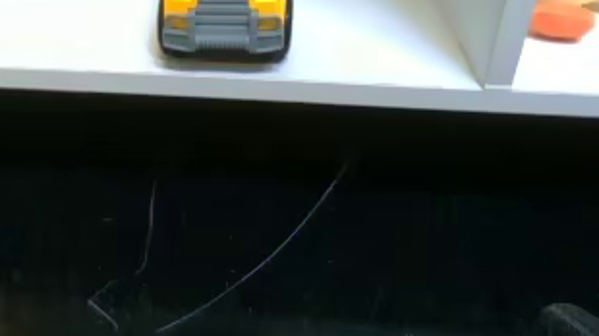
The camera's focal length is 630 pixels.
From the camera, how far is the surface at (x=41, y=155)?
0.380 m
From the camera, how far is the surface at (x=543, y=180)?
0.401 m
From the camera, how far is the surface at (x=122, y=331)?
0.277 m
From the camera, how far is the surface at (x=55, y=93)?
0.436 m
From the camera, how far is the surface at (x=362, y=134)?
0.426 m
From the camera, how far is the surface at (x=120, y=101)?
0.440 m
